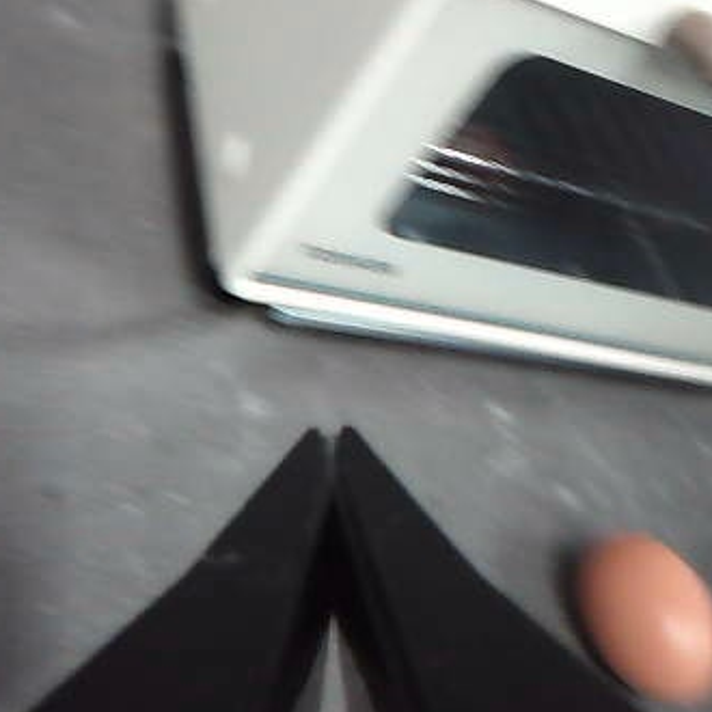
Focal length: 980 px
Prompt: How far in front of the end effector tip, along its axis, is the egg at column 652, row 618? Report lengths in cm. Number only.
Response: 17.0

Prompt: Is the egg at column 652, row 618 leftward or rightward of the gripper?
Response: right

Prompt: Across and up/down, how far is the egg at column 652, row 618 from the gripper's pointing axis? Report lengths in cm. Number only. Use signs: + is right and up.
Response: 11.1, -18.2

